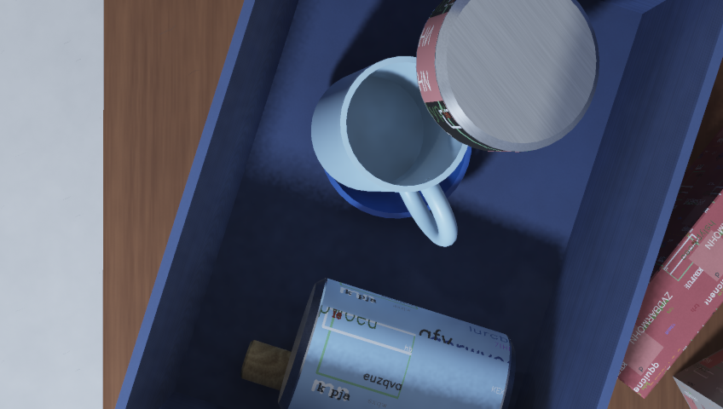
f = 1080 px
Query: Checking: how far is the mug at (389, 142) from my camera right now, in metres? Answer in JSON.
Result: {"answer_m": 0.603}
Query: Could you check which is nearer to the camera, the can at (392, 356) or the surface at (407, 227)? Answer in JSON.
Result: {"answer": "can at (392, 356)"}
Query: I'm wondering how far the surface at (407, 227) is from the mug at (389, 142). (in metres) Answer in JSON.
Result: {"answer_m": 0.053}
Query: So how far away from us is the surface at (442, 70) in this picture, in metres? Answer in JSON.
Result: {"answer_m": 0.496}
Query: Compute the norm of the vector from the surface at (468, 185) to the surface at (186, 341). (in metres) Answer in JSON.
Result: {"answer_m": 0.184}
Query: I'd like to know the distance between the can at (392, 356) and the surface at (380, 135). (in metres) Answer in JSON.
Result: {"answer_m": 0.132}
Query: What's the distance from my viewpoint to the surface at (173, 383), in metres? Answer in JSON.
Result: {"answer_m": 0.610}
